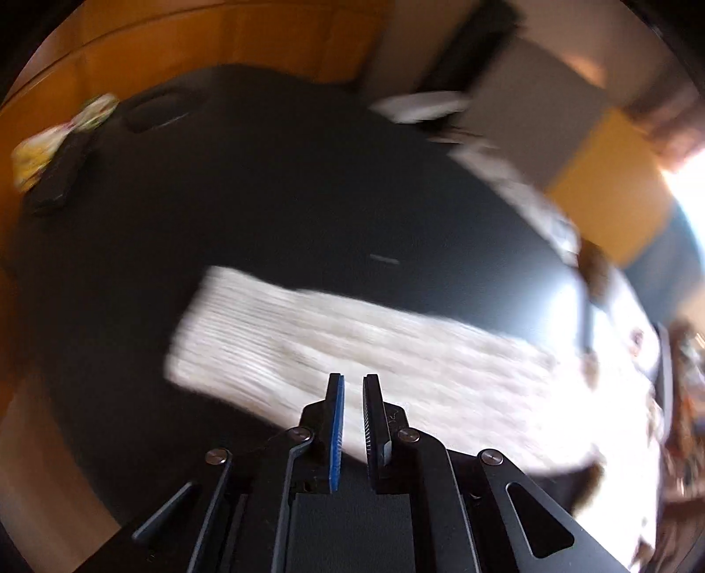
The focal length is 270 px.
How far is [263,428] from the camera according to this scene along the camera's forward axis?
16.4 cm

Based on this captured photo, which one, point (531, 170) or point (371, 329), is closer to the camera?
point (371, 329)

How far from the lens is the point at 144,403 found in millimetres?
144

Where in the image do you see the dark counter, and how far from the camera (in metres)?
(272, 185), 0.261 metres

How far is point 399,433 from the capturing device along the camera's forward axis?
79mm

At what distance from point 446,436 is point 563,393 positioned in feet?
0.630

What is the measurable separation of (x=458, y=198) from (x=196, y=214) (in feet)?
1.091

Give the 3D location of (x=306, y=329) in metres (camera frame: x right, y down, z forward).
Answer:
(-0.035, 0.017, 0.203)

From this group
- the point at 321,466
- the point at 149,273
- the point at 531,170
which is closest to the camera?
the point at 321,466

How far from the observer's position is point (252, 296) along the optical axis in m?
0.203

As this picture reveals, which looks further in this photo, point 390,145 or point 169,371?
point 390,145

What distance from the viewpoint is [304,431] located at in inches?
3.15

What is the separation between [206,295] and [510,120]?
100.0 centimetres

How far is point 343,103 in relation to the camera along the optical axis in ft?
1.322

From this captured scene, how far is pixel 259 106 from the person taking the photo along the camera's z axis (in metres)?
0.340

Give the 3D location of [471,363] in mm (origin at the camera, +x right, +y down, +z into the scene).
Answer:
(109, 52, 229)

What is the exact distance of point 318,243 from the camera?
0.794 ft

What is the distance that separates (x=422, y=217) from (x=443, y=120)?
65.6 cm
